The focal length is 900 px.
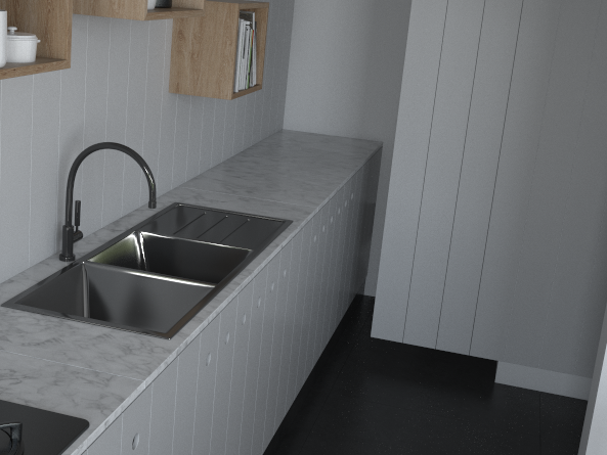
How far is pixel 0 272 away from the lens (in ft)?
7.68

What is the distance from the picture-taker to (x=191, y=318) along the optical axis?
225 centimetres

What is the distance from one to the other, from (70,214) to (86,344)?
2.01ft

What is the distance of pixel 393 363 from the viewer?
432 cm

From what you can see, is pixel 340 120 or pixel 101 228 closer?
pixel 101 228

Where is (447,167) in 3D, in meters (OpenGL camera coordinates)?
(0.63, 0.27, -4.04)

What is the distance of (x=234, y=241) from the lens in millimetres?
2917

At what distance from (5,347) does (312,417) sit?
6.34ft

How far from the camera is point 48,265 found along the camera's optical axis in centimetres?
253

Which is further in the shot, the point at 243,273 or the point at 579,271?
the point at 579,271

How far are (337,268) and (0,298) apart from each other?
6.77 ft

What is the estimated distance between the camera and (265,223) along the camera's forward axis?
125 inches

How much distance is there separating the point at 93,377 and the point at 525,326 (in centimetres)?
267

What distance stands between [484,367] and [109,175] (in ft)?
7.42

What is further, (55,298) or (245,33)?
(245,33)

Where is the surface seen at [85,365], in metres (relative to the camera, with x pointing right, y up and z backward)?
(-0.47, -0.30, -1.94)

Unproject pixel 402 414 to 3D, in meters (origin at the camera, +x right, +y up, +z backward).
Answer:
(0.41, -0.78, -3.83)

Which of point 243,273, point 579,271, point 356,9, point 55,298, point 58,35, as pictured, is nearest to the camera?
point 58,35

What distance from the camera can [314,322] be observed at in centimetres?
376

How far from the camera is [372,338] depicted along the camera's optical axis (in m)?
4.58

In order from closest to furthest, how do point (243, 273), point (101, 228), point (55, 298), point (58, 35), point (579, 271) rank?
point (58, 35)
point (55, 298)
point (243, 273)
point (101, 228)
point (579, 271)

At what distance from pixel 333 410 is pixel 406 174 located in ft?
3.59

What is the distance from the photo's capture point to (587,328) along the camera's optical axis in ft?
13.4
